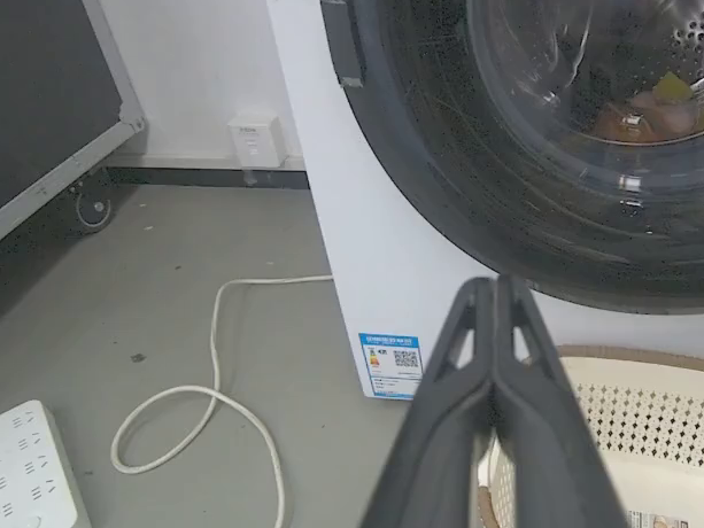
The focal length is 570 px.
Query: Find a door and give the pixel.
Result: (690, 43)
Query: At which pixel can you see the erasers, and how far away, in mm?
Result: Can't see any erasers.
